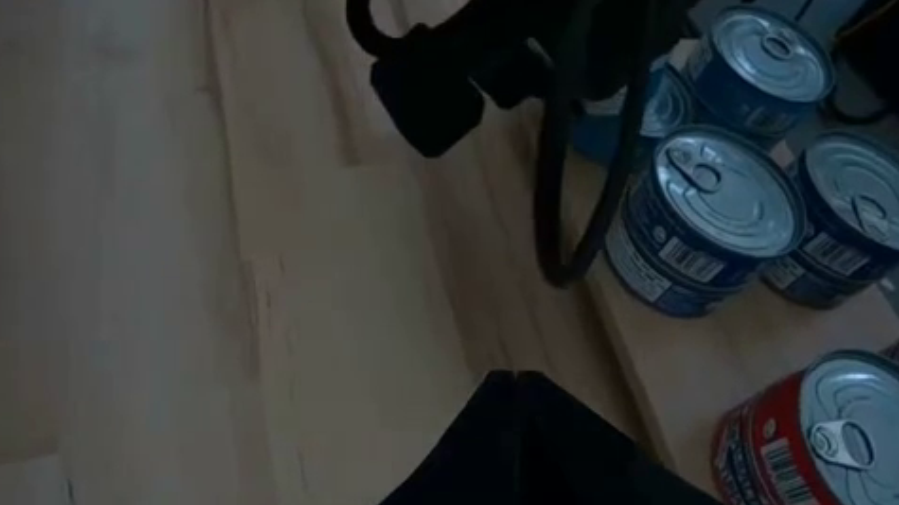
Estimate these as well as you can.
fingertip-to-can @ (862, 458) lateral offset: right 0.156 m
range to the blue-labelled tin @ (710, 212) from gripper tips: 0.236 m
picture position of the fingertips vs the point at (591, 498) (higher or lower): higher
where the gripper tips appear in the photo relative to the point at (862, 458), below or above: above
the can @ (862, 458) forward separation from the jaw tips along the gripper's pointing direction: 0.114 m
